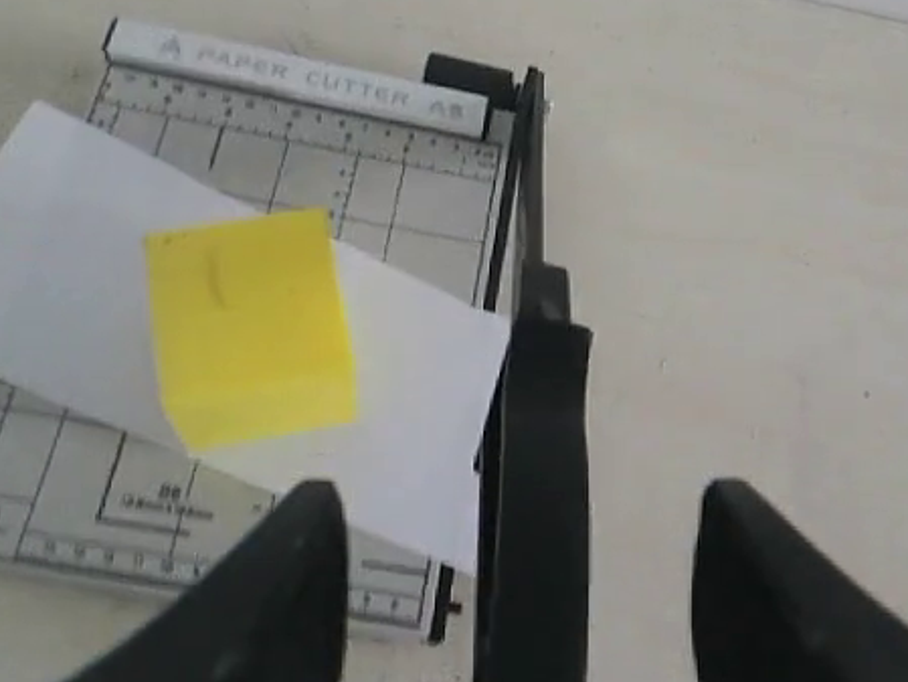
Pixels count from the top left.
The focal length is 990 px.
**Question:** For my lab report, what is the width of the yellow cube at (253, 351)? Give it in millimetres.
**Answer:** 60 millimetres

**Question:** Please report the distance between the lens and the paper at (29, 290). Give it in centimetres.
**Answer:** 38.2 centimetres

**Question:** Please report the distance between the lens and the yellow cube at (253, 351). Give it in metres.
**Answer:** 0.323 metres

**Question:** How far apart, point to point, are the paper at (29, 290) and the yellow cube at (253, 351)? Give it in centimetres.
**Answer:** 11.8 centimetres

